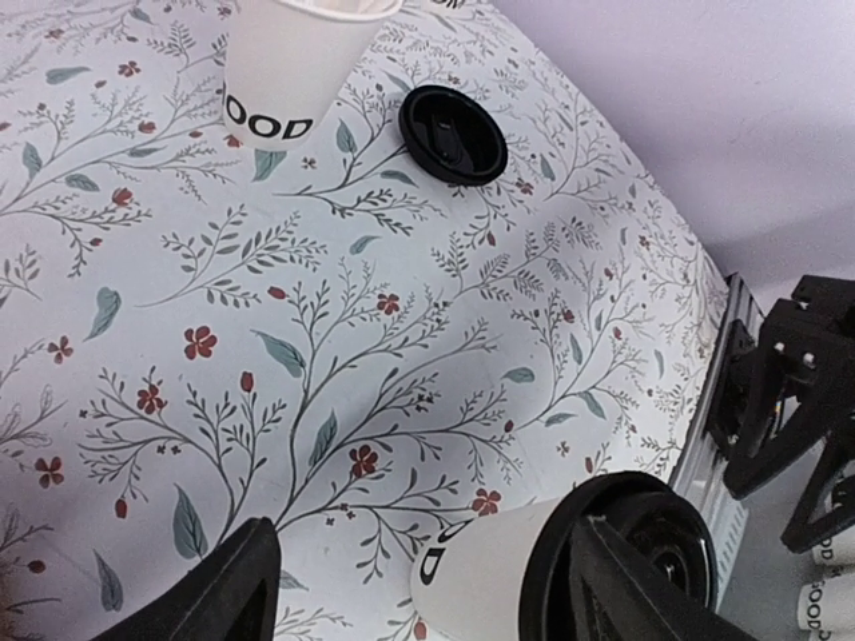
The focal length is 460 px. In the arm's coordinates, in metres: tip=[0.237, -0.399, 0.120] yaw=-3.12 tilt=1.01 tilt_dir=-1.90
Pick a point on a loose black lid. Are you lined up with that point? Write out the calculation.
Loose black lid: at (452, 134)
Spot straight below the gripper: (303, 533)
Offset right in the picture ≈ 0.078 m
Offset up in the picture ≈ 0.278 m
Picture right, in the arm's axes = (cos(yaw), sin(yaw)) = (cos(-3.12), sin(-3.12)) = (-1.000, -0.022)
Picture up, in the arm's axes = (-sin(yaw), cos(yaw)) = (0.022, -1.000)
Move = offset right × picture right + offset up × picture up = 0.078 × (-1.000, -0.022) + 0.278 × (0.022, -1.000) = (-0.072, -0.280) m
New position = tip + move = (0.237, -0.399) + (-0.072, -0.280) = (0.165, -0.679) m
Distance to move = √((-0.072)² + (-0.280)²) = 0.289 m
Lined up (within 0.02 m)? 0.289 ≥ 0.02, so no
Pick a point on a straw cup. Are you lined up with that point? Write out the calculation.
Straw cup: at (287, 74)
Spot straight below the gripper: (303, 533)
Offset right in the picture ≈ -0.053 m
Offset up in the picture ≈ 0.200 m
Picture right, in the arm's axes = (cos(yaw), sin(yaw)) = (cos(-3.12), sin(-3.12)) = (-1.000, -0.022)
Picture up, in the arm's axes = (-sin(yaw), cos(yaw)) = (0.022, -1.000)
Move = offset right × picture right + offset up × picture up = -0.053 × (-1.000, -0.022) + 0.200 × (0.022, -1.000) = (0.057, -0.199) m
New position = tip + move = (0.237, -0.399) + (0.057, -0.199) = (0.294, -0.598) m
Distance to move = √(0.057² + (-0.199)²) = 0.207 m
Lined up (within 0.02 m)? 0.207 ≥ 0.02, so no
